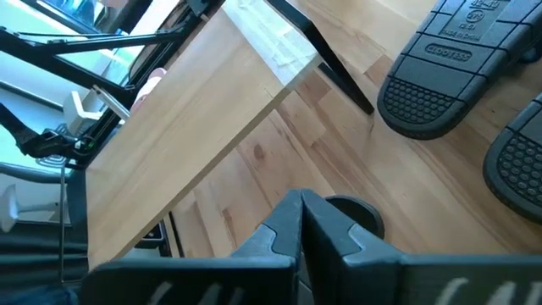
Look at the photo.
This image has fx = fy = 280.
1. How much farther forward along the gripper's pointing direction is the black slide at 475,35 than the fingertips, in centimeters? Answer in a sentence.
Counting only the direction the gripper points, the black slide at 475,35 is ahead of the jaw tips by 17.3 centimeters.
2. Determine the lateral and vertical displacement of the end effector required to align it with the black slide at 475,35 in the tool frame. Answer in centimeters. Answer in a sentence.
To line the gripper up with the black slide at 475,35 in its own frame, it should move 17.0 centimeters right and 6.9 centimeters up.
